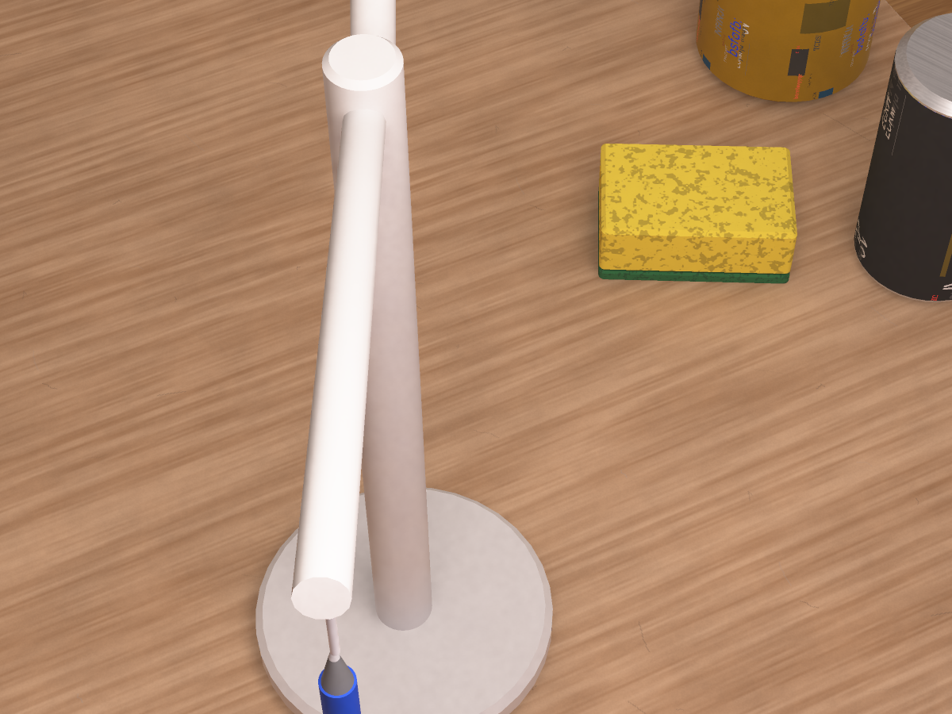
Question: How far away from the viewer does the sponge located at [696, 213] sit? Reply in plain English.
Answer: 84.4 cm, roughly.

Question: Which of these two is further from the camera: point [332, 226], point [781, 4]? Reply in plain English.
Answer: The farther one is point [781, 4].

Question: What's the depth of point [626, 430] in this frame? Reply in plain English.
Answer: Roughly 81.2 cm from the viewpoint.

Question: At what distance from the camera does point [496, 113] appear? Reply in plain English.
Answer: Depth: 93.2 cm.

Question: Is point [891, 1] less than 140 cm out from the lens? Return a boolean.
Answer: false

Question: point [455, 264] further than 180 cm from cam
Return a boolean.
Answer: false

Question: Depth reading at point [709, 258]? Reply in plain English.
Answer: That's 84.9 cm.

